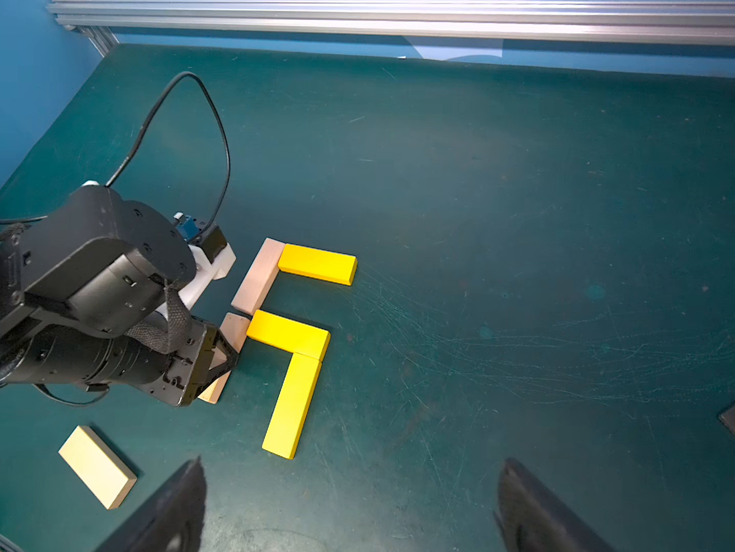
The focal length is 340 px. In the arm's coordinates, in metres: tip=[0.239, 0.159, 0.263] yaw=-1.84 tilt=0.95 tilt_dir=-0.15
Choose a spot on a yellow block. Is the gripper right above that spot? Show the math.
Yellow block: pixel (288, 419)
Spot straight below the gripper: (389, 490)
Offset right in the picture ≈ -0.098 m
Offset up in the picture ≈ 0.058 m
Picture right, in the arm's axes = (cos(yaw), sin(yaw)) = (cos(-1.84), sin(-1.84)) = (-0.266, -0.964)
Picture up, in the arm's axes = (-sin(yaw), cos(yaw)) = (0.964, -0.266)
Move = offset right × picture right + offset up × picture up = -0.098 × (-0.266, -0.964) + 0.058 × (0.964, -0.266) = (0.082, 0.079) m
Target = tip + move = (0.239, 0.159) + (0.082, 0.079) = (0.321, 0.238) m
Distance to move = √(0.082² + 0.079²) = 0.114 m
Lined up (within 0.02 m)? 0.114 ≥ 0.02, so no
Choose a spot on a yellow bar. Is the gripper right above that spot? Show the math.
Yellow bar: pixel (298, 338)
Spot straight below the gripper: (389, 490)
Offset right in the picture ≈ -0.092 m
Offset up in the picture ≈ 0.137 m
Picture right, in the arm's axes = (cos(yaw), sin(yaw)) = (cos(-1.84), sin(-1.84)) = (-0.266, -0.964)
Picture up, in the arm's axes = (-sin(yaw), cos(yaw)) = (0.964, -0.266)
Move = offset right × picture right + offset up × picture up = -0.092 × (-0.266, -0.964) + 0.137 × (0.964, -0.266) = (0.157, 0.052) m
Target = tip + move = (0.239, 0.159) + (0.157, 0.052) = (0.396, 0.211) m
Distance to move = √(0.157² + 0.052²) = 0.165 m
Lined up (within 0.02 m)? 0.165 ≥ 0.02, so no
